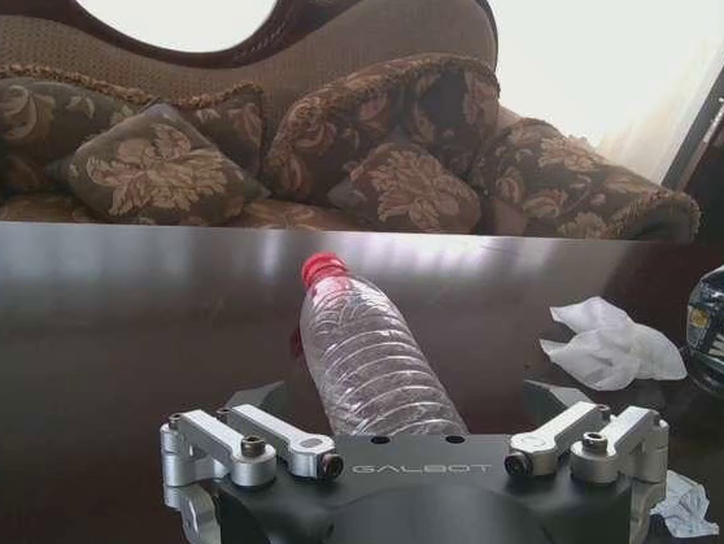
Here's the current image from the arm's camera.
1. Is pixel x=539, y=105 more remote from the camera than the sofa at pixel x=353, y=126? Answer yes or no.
yes
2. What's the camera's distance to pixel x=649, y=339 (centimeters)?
37.9 cm
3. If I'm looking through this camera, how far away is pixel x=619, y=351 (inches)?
14.7 in
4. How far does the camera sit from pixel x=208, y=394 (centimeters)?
28.4 cm
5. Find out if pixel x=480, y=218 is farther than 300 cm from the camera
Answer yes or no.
no
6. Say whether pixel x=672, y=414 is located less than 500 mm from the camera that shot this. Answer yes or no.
yes
